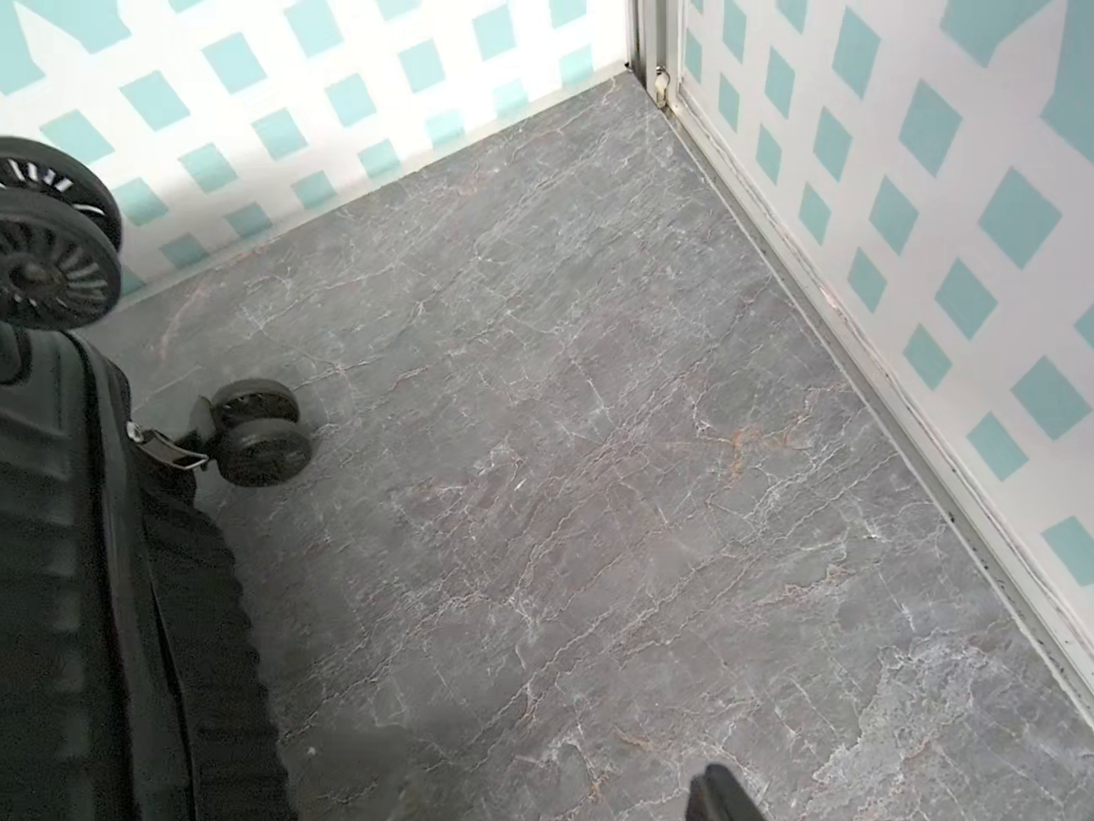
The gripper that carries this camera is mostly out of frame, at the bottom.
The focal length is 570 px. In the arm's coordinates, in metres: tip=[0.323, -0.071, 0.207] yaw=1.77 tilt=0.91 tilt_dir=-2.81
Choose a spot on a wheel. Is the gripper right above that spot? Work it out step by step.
Wheel: pixel (23, 259)
Spot straight below the gripper: (629, 794)
Gap right in the image ≈ -0.200 m
Gap up in the image ≈ 0.165 m
Image right, in the arm's axes = (cos(yaw), sin(yaw)) = (cos(1.77), sin(1.77)) = (-0.198, 0.980)
Image up, in the arm's axes = (-sin(yaw), cos(yaw)) = (-0.980, -0.198)
Move = gap right * image right + gap up * image up = -0.200 * (-0.198, 0.980) + 0.165 * (-0.980, -0.198) = (-0.122, -0.229) m
New position = tip + move = (0.323, -0.071) + (-0.122, -0.229) = (0.201, -0.300) m
Distance to move = sqrt((-0.122)^2 + (-0.229)^2) = 0.259 m
Lined up (within 0.02 m)? 0.259 >= 0.02, so no
